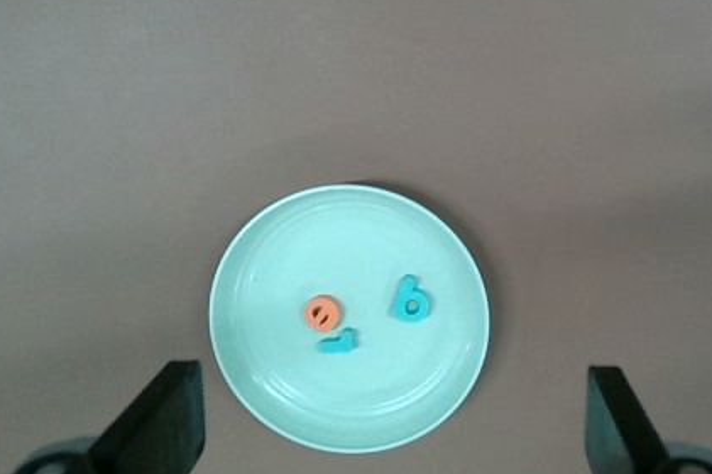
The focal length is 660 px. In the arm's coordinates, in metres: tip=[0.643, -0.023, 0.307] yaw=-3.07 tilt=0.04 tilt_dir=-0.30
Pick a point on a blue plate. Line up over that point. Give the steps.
Blue plate: at (362, 385)
Going straight down, the gripper lands at: (442, 181)
Gap right in the picture ≈ -0.061 m
Gap up in the picture ≈ -0.155 m
Picture right, in the arm's axes = (cos(yaw), sin(yaw)) = (cos(-3.07), sin(-3.07)) = (-0.997, -0.072)
Picture up, in the arm's axes = (-sin(yaw), cos(yaw)) = (0.072, -0.997)
Move = gap right × picture right + gap up × picture up = -0.061 × (-0.997, -0.072) + (-0.155) × (0.072, -0.997) = (0.050, 0.159) m
New position = tip + move = (0.643, -0.023) + (0.050, 0.159) = (0.693, 0.136) m
Distance to move = √(0.050² + 0.159²) = 0.167 m
Lined up before the move (within 0.02 m)? 0.167 ≥ 0.02, so no
